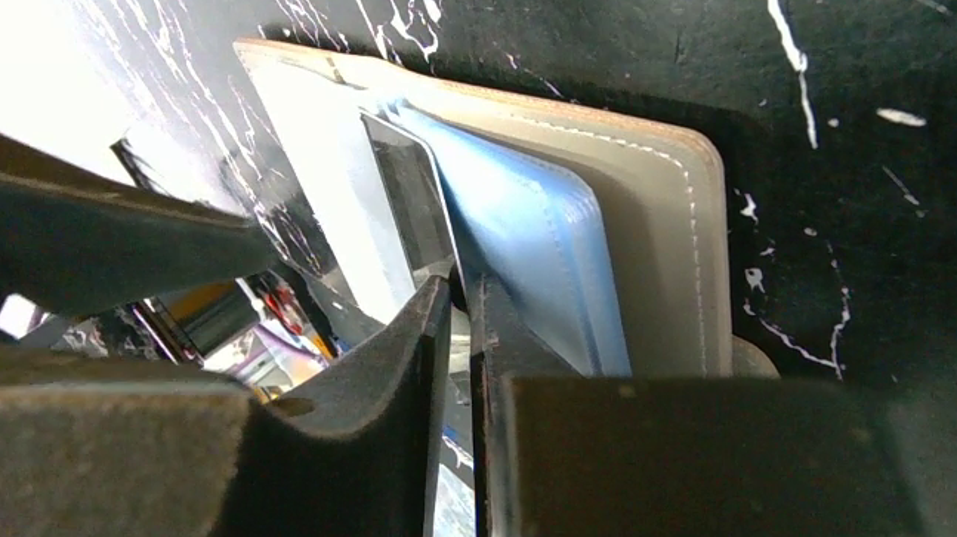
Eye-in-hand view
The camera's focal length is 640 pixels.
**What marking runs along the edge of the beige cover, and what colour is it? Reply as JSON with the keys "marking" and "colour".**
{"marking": "stitching", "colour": "white"}

**how far do I still have to push forward to be even with the spot at [401, 184]
Roughly is fine. Reply in plain English.**
In the pointing direction, the distance still to close between the jaws and the spot at [401, 184] is 0.02 m.

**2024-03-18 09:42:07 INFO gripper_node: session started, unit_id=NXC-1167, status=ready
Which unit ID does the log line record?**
The log line records the unit ID NXC-1167.

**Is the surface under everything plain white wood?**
No, it is black with white marble-like streaks.

**How far away does the card holder at [670, 191] sit from the point where this was shot? Roughly is fine. Reply in plain English.**
Looking through the camera, the card holder at [670, 191] is about 0.09 m away.

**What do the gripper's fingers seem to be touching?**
They seem to be touching a thin, flat card-like piece with a dark band, beside some light-blue sleeves.

**In the left-right direction, how far is the card holder at [670, 191] from the fingers? Roughly is fine. Reply in plain English.**
Laterally, the card holder at [670, 191] lies away from the gripper tips by 0.03 m to the right.

